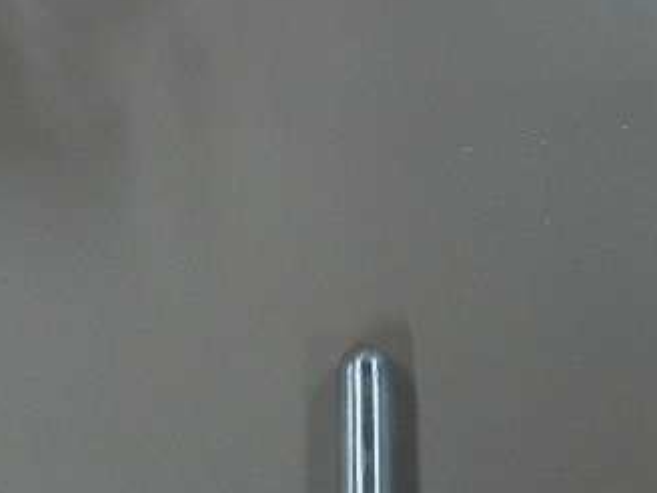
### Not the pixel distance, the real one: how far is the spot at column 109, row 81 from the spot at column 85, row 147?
Approx. 0.033 metres

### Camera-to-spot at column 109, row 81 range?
Approx. 0.424 metres

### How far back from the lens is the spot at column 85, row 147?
Approx. 0.420 metres

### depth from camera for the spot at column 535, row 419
Approx. 0.408 metres

